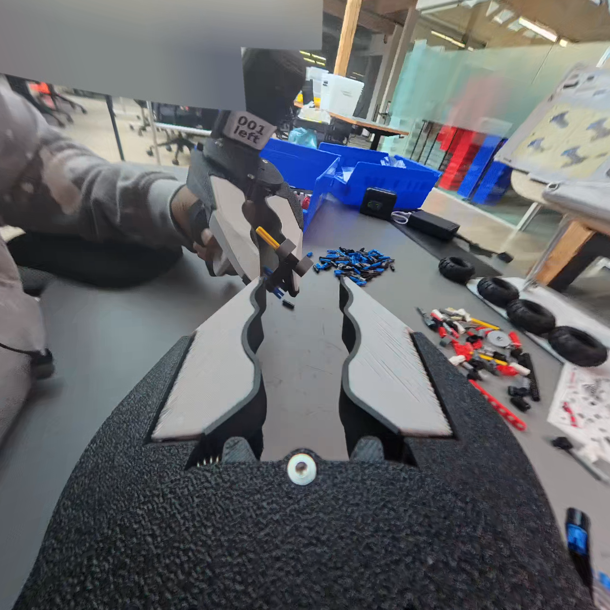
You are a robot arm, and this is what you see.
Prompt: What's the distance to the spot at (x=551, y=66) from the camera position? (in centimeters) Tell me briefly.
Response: Looks like 307.3 cm.

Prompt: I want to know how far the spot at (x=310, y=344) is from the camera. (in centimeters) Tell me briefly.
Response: The spot at (x=310, y=344) sits about 26.9 cm away.

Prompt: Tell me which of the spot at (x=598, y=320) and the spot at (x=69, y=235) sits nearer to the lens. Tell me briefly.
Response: The spot at (x=69, y=235) is closer to the camera.

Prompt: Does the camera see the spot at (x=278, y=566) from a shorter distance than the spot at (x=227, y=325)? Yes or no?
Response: yes

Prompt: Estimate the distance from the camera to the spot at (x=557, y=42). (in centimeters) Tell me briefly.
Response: Looks like 306.5 cm.

